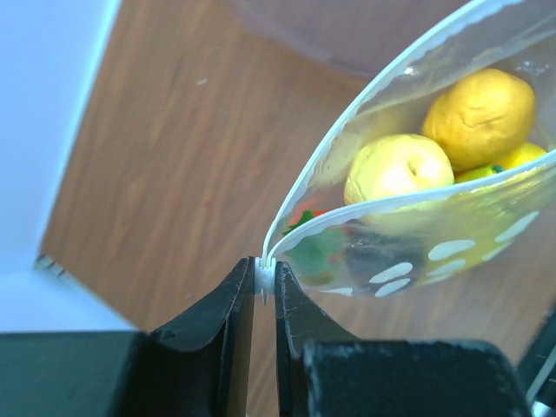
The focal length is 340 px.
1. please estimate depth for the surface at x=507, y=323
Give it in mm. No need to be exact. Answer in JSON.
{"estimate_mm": 351}
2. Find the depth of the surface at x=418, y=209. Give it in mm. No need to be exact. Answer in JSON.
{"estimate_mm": 154}
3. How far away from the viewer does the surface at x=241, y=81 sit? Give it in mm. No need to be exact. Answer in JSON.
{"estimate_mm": 458}
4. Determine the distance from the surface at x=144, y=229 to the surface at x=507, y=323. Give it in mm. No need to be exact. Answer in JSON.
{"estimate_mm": 489}
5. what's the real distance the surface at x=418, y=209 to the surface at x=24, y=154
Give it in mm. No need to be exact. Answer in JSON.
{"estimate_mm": 599}
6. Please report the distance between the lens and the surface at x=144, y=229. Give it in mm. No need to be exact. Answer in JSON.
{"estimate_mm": 521}
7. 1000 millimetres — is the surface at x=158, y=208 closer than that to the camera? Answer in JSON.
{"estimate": true}
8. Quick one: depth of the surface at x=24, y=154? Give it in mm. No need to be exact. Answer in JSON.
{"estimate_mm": 522}
